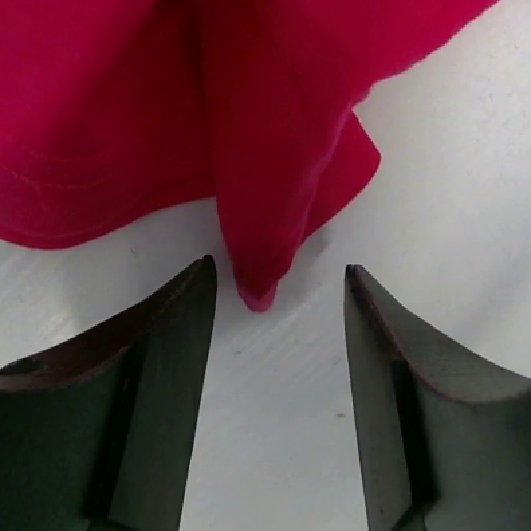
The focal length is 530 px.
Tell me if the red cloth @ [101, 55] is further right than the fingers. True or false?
false
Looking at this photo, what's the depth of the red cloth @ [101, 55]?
approximately 127 mm
